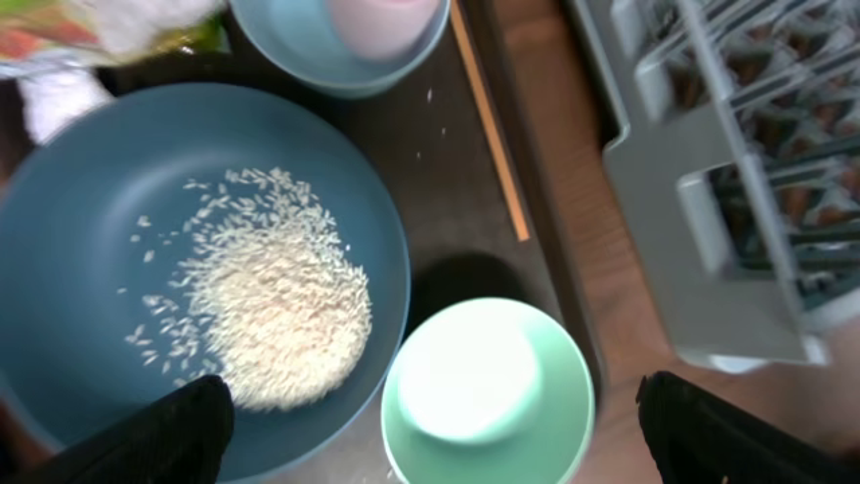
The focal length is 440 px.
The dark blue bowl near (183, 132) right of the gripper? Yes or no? no
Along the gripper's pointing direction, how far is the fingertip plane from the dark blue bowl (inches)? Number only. 7.0
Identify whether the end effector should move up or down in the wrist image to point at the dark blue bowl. up
